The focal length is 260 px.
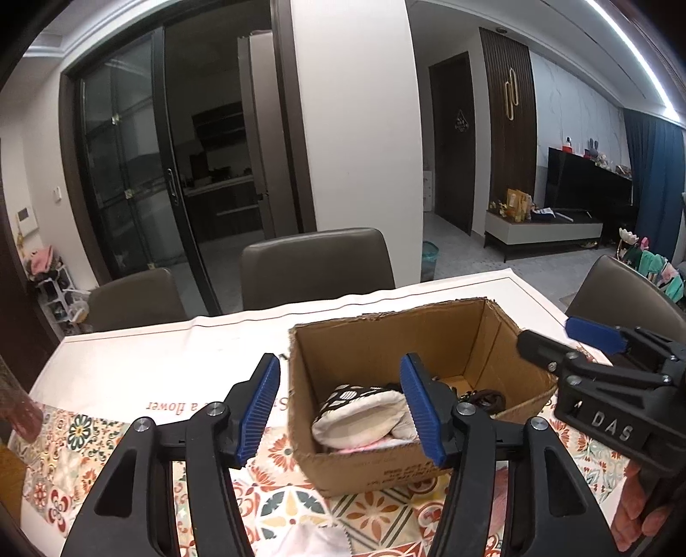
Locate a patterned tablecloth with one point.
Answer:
(77, 441)

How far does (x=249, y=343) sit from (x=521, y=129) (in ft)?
9.48

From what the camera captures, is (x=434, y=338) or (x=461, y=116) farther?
(x=461, y=116)

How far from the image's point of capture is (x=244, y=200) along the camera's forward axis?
2.98 metres

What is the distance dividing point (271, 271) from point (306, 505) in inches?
20.22

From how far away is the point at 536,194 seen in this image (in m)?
2.17

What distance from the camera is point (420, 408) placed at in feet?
0.29

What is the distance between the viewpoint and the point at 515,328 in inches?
9.25

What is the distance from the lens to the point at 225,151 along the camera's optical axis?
285.8 cm

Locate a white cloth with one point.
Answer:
(309, 540)

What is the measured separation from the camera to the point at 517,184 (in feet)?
6.87

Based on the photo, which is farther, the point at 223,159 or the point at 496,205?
the point at 223,159

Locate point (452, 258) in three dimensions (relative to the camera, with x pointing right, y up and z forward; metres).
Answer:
(1.049, 0.310, 2.285)

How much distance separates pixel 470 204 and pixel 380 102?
6.465 feet

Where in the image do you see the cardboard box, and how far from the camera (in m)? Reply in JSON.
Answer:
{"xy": [386, 339], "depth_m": 0.296}

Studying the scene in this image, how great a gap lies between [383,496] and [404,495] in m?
0.02

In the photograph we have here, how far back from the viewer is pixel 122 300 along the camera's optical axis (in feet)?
1.84

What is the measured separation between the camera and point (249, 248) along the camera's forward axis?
0.62m

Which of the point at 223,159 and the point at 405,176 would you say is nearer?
the point at 405,176

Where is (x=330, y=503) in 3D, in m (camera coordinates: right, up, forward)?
(-0.011, -0.245, 0.231)
